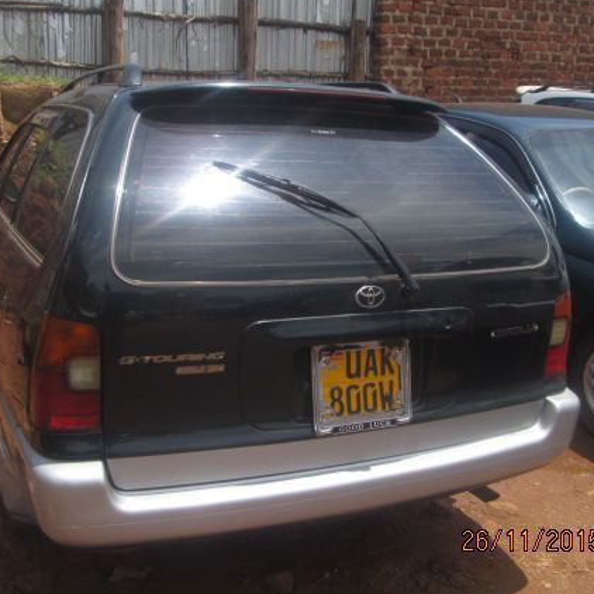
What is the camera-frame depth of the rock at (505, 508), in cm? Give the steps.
Edge pixels: (489, 503), (518, 511)
Physical size across the view ≈ 13.8 cm
Size in pixels = √((518 − 489)² + (511 − 503)²) = 30 px
Focal length ≈ 800 px
Distance from the camera = focal length × physical size ÷ size in pixels = 800 × 13.8 ÷ 30 = 368.0 cm
